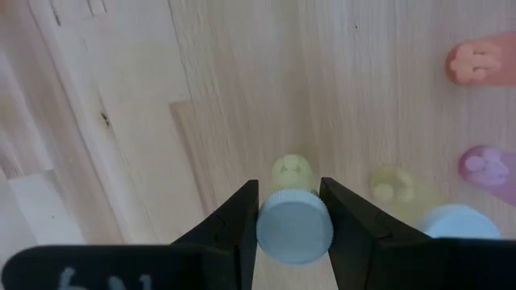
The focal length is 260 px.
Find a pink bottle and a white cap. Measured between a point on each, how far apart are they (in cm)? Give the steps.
Pink bottle: at (486, 163), depth ≈ 13.4 cm
White cap: at (294, 226), depth ≈ 8.6 cm
Offset in the image plane ≈ 10.8 cm
Depth offset = 13.4 - 8.6 = 4.8 cm
Straight-line distance = sqrt(offset in the image plane^2 + depth offset^2) = sqrt(10.8^2 + 4.8^2) = 11.8 cm
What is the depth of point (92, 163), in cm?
21.0
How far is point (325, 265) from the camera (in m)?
0.165
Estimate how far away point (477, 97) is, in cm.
13.5
